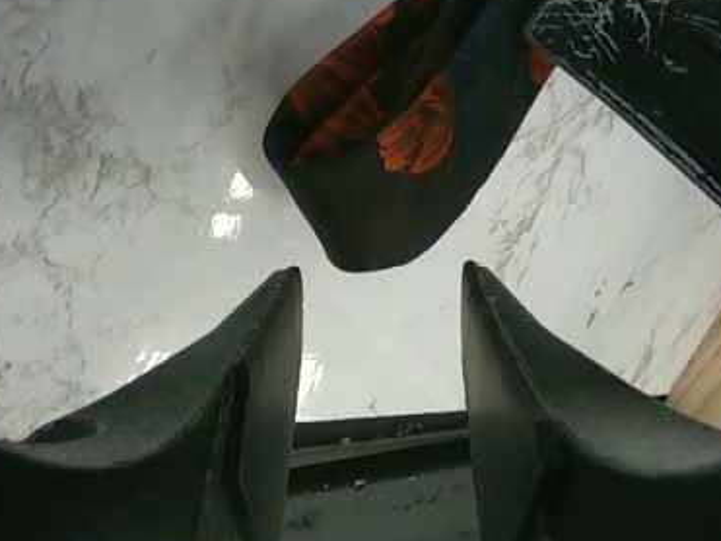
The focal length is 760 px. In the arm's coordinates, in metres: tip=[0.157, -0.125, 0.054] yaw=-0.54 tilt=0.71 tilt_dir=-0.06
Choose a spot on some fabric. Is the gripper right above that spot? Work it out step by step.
Fabric: at (383, 141)
Spot straight below the gripper: (286, 206)
Offset right in the image ≈ 0.021 m
Offset up in the image ≈ 0.013 m
Image right, in the arm's axes = (cos(yaw), sin(yaw)) = (cos(-0.54), sin(-0.54)) = (0.858, -0.514)
Image up, in the arm's axes = (-sin(yaw), cos(yaw)) = (0.514, 0.858)
Move = offset right × image right + offset up × image up = 0.021 × (0.858, -0.514) + 0.013 × (0.514, 0.858) = (0.025, 0.000) m
Target = tip + move = (0.157, -0.125) + (0.025, 0.000) = (0.182, -0.125) m
Distance to move = √(0.025² + 0.000²) = 0.025 m
Lined up (within 0.02 m)? 0.025 ≥ 0.02, so no
